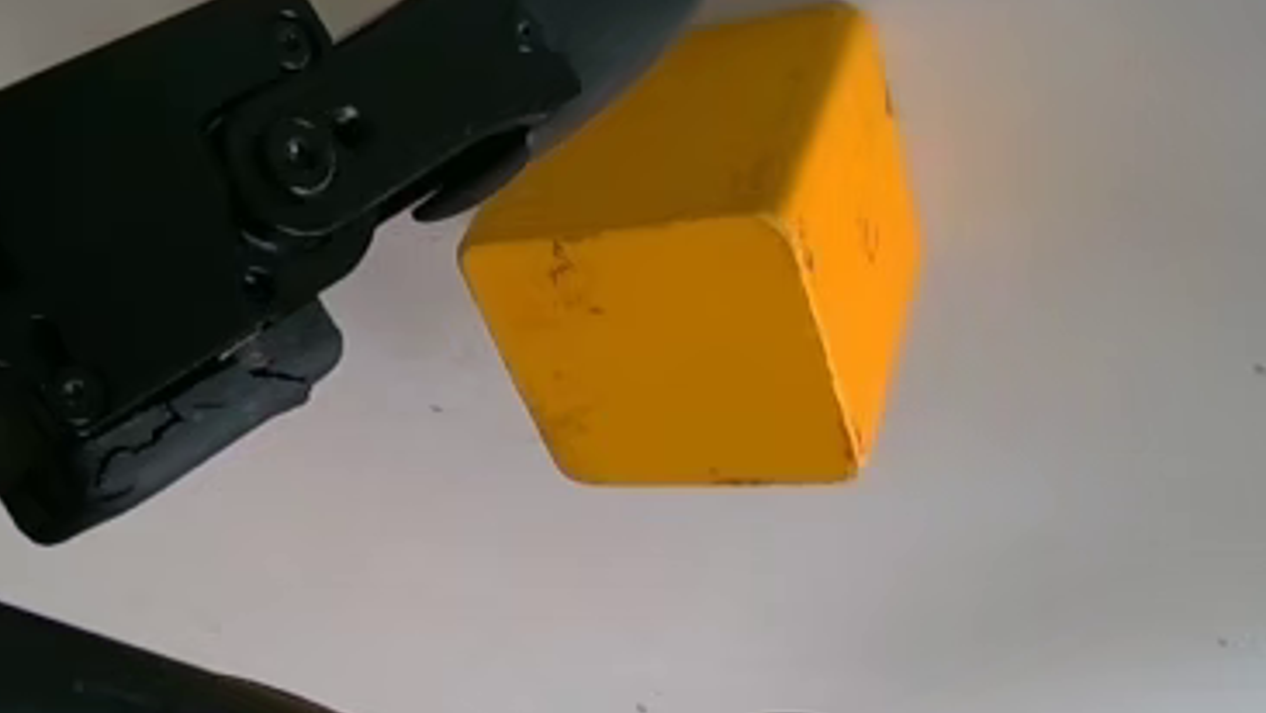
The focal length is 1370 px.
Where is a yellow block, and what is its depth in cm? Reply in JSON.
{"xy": [693, 278], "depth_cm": 17.8}
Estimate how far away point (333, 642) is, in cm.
39.0
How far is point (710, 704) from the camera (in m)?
0.342
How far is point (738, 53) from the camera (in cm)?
19.7
